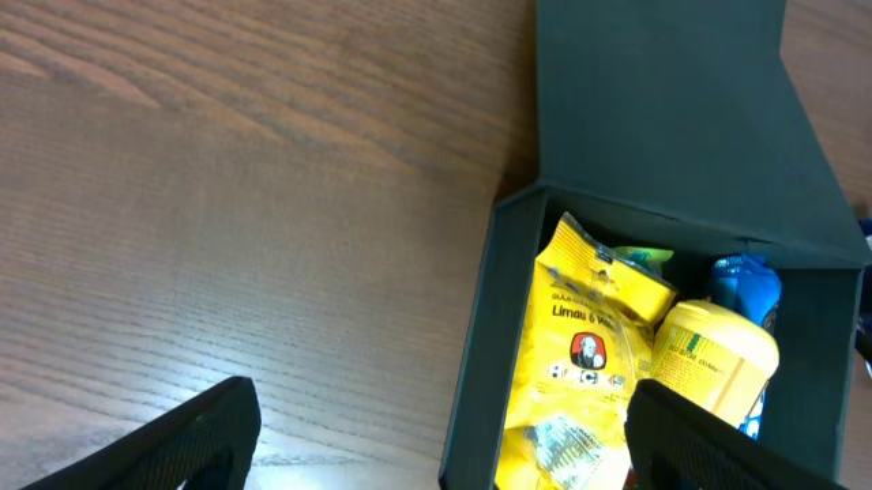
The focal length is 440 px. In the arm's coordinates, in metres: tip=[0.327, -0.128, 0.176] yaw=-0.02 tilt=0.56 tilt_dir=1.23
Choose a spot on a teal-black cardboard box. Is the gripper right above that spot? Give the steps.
Teal-black cardboard box: at (686, 169)
Spot straight below the gripper: (379, 319)
Gap right in the image ≈ 0.159 m
Gap up in the image ≈ 0.087 m
Image right, in the arm's axes = (cos(yaw), sin(yaw)) = (cos(-0.02), sin(-0.02)) = (1.000, -0.020)
Image up, in the arm's axes = (-sin(yaw), cos(yaw)) = (0.020, 1.000)
Move = gap right · image right + gap up · image up = 0.159 · (1.000, -0.020) + 0.087 · (0.020, 1.000) = (0.161, 0.084) m
Goal = tip + move = (0.327, -0.128) + (0.161, 0.084) = (0.488, -0.044) m
Length of the move = √(0.161² + 0.084²) = 0.182 m
Lined up (within 0.02 m)? 0.182 ≥ 0.02, so no
